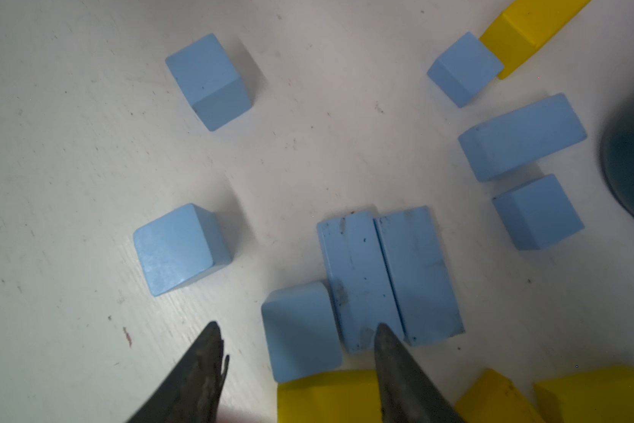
<question>If a sideways scanning beam hits the small blue cube at x=302, y=334 after the blue brick at x=205, y=74, is it travelling toward the left or right?</question>
<answer>Right</answer>
<question>After a horizontal flip of the image, would the small blue cube at x=302, y=334 sit on the left side of the blue brick at x=205, y=74?</question>
<answer>Yes</answer>
